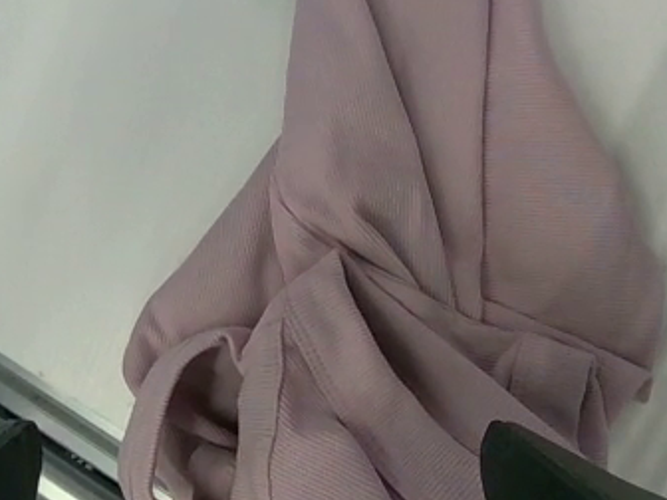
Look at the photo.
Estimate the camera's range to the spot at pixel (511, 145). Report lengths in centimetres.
Depth: 29.6 centimetres.

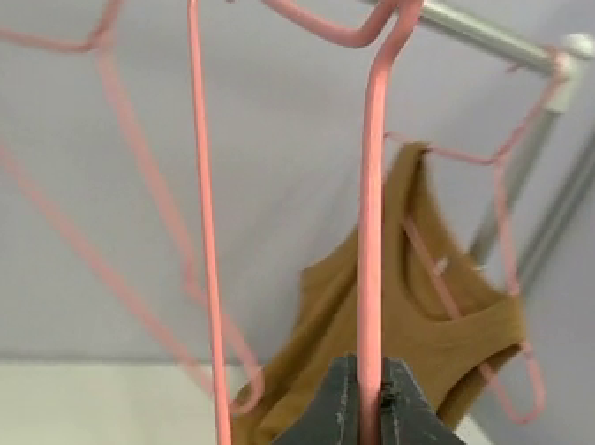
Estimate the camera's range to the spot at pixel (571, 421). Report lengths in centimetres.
Depth: 92.5 centimetres.

